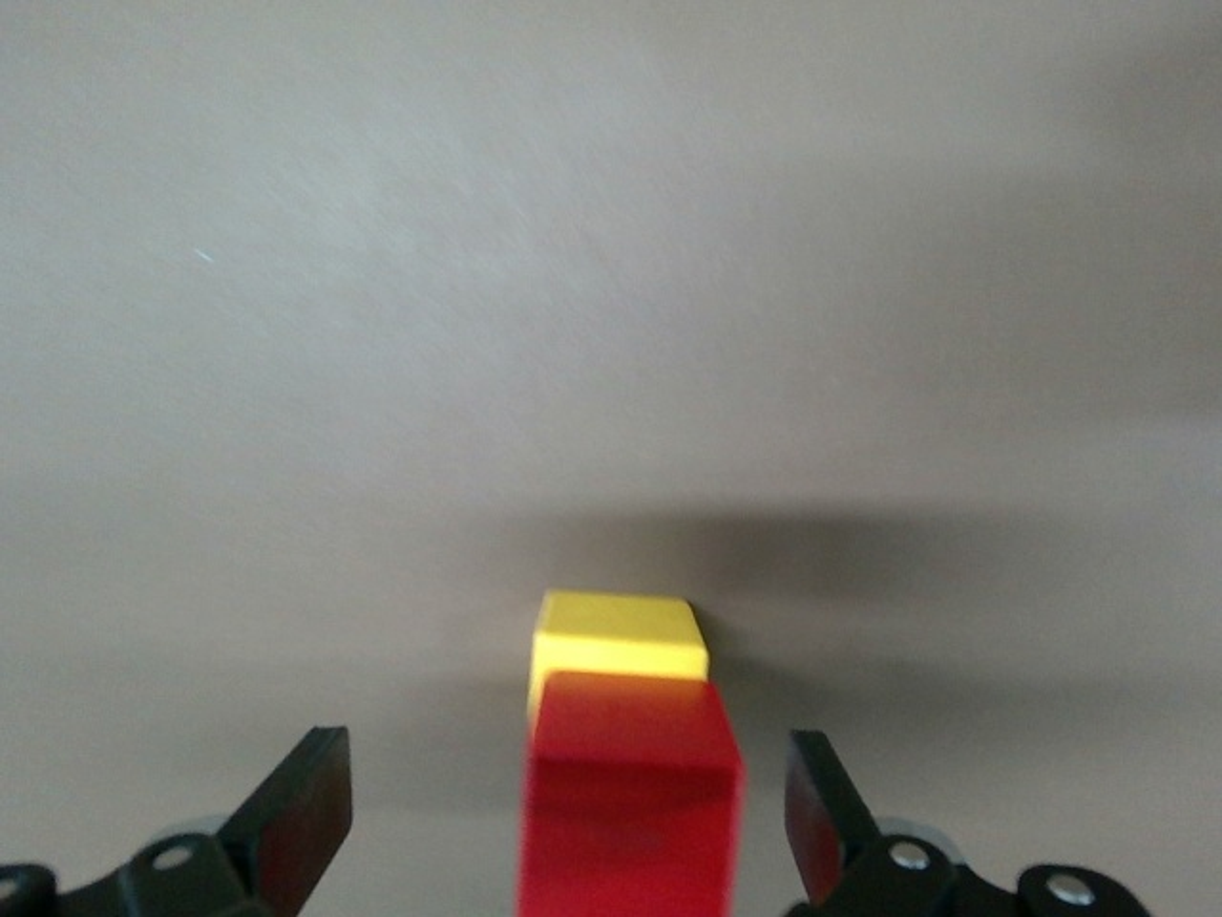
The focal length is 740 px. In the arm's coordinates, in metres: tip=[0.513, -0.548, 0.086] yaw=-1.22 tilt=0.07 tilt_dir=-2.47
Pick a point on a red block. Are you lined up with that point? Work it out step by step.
Red block: at (634, 768)
Spot straight below the gripper: (572, 721)
Error right in the image ≈ 0.015 m
Error up in the image ≈ -0.006 m
Image right, in the arm's axes = (cos(yaw), sin(yaw)) = (cos(-1.22), sin(-1.22)) = (0.344, -0.939)
Image up, in the arm's axes = (-sin(yaw), cos(yaw)) = (0.939, 0.344)
Move = error right · image right + error up · image up = 0.015 · (0.344, -0.939) + (-0.006) · (0.939, 0.344) = (0.000, -0.016) m
New position = tip + move = (0.513, -0.548) + (0.000, -0.016) = (0.513, -0.564) m
Distance to move = √(0.000² + (-0.016)²) = 0.016 m
Lined up (within 0.02 m)? 0.016 < 0.02, so yes
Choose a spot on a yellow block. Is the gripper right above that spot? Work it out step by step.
Yellow block: at (587, 631)
Spot straight below the gripper: (572, 721)
Error right in the image ≈ 0.003 m
Error up in the image ≈ 0.006 m
Image right, in the arm's axes = (cos(yaw), sin(yaw)) = (cos(-1.22), sin(-1.22)) = (0.344, -0.939)
Image up, in the arm's axes = (-sin(yaw), cos(yaw)) = (0.939, 0.344)
Move = error right · image right + error up · image up = 0.003 · (0.344, -0.939) + 0.006 · (0.939, 0.344) = (0.007, -0.001) m
New position = tip + move = (0.513, -0.548) + (0.007, -0.001) = (0.520, -0.549) m
Distance to move = √(0.007² + (-0.001)²) = 0.007 m
Lined up (within 0.02 m)? 0.007 < 0.02, so yes
